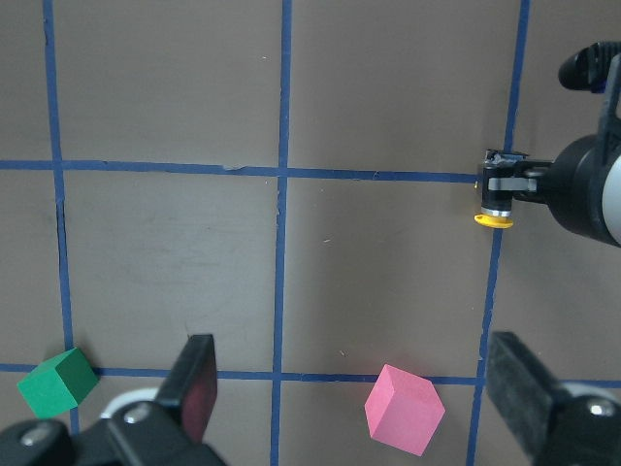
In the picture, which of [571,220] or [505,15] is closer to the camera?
[571,220]

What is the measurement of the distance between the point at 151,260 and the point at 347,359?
24.9 cm

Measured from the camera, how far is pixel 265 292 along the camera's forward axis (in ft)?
1.677

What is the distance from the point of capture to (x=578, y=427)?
3.60 inches

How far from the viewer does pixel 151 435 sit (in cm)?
9.2

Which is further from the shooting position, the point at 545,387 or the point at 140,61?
the point at 140,61

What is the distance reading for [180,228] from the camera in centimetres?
49.5

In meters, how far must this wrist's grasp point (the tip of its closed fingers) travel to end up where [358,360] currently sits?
0.388

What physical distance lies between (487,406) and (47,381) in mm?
496

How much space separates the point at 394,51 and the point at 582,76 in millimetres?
206

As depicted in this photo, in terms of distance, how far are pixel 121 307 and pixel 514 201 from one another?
0.452 m

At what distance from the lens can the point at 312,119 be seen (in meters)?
0.475

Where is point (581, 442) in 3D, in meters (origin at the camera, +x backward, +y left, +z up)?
(-0.085, -0.049, -0.039)

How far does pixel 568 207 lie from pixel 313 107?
264 millimetres

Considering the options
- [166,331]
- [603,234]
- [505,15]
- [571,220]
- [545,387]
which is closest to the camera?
[545,387]

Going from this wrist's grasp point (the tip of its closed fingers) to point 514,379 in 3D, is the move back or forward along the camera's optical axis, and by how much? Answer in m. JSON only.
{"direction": "back", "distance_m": 0.036}

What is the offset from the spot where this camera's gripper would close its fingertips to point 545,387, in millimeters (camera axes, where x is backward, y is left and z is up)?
(51, -43, 1)

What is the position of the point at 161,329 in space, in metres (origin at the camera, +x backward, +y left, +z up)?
(-0.518, 0.179, -0.112)

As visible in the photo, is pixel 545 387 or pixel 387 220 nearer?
pixel 545 387

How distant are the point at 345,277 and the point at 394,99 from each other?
0.198 meters

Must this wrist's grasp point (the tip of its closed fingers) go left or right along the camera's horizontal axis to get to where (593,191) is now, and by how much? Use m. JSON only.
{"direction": "right", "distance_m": 0.161}

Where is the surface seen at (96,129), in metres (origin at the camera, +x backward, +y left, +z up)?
(-0.473, 0.231, 0.106)

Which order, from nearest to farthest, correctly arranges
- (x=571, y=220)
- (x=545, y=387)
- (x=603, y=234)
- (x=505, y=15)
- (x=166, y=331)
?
(x=545, y=387)
(x=603, y=234)
(x=571, y=220)
(x=505, y=15)
(x=166, y=331)

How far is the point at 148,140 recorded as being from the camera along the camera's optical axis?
0.476 m

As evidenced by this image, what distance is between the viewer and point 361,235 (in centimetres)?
50.0

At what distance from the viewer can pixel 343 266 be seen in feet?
1.661

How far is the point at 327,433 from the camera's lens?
0.546 metres
